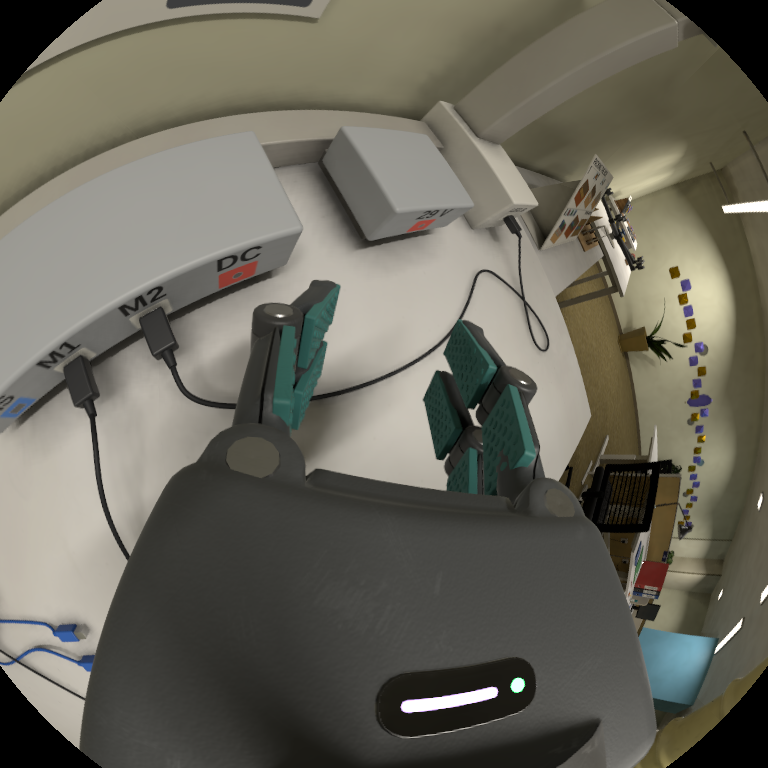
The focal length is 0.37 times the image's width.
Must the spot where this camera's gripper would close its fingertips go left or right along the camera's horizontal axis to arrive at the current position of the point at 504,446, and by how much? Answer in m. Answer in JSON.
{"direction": "right", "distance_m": 0.032}

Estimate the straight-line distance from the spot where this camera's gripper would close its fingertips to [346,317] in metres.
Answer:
0.137

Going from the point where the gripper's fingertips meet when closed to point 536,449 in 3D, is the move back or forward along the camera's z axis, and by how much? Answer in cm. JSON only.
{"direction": "back", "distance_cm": 6.6}

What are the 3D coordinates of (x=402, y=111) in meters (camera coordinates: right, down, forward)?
(0.032, -0.465, 0.333)

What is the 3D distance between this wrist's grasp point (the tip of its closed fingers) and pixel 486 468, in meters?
0.068

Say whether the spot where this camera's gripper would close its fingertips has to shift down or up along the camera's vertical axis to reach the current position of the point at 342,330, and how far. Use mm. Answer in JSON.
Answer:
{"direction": "up", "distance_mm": 37}

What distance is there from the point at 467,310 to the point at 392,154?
20.1 centimetres

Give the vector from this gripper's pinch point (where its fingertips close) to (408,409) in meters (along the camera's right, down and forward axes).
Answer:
(0.023, 0.034, 0.146)

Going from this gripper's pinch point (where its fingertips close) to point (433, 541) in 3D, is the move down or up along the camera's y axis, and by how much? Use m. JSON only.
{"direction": "down", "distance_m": 0.030}

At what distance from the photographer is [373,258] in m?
0.273

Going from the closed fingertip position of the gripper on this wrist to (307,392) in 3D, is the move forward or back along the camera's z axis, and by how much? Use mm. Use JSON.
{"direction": "back", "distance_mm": 19}

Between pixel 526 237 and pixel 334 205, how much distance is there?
399 mm

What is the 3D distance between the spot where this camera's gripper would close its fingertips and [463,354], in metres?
0.035

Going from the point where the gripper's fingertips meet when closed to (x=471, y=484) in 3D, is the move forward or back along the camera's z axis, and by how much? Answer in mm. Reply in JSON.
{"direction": "back", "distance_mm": 41}

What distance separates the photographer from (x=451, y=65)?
9.09 inches

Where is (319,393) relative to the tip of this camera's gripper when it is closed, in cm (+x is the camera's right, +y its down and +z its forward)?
(-5.4, 1.7, 10.3)

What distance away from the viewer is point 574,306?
2446mm

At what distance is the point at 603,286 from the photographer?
3381 mm

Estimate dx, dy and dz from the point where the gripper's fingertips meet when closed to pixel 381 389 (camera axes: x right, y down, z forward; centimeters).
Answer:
(-0.3, 1.5, 13.3)

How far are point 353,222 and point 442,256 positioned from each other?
0.399ft
